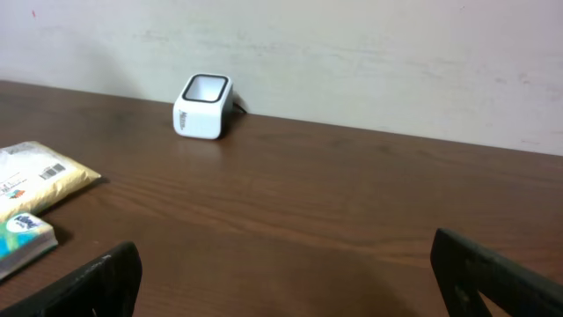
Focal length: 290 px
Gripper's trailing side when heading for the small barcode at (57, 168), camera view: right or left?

right

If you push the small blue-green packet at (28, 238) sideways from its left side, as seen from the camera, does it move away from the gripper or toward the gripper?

toward the gripper

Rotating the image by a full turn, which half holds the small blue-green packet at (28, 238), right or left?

left

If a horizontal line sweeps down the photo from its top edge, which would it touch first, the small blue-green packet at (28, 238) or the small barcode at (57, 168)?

the small barcode

